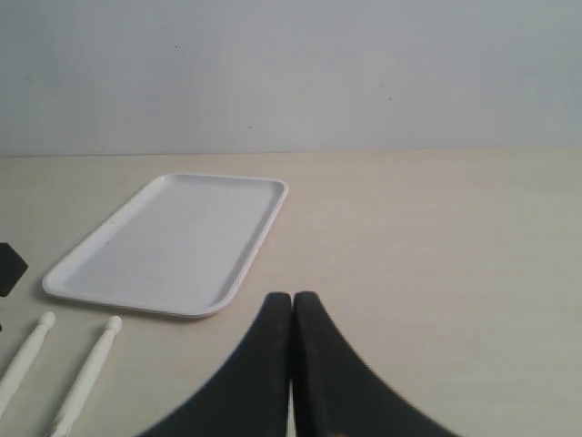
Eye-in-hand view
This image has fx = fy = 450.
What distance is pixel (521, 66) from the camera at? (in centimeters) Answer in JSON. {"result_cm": 59}
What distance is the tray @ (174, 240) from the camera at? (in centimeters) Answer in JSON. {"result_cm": 50}
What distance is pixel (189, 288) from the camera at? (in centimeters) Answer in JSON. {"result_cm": 42}
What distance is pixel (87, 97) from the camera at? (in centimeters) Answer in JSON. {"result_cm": 66}
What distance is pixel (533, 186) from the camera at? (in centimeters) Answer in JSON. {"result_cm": 56}
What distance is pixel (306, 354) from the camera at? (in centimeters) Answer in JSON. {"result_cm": 9}
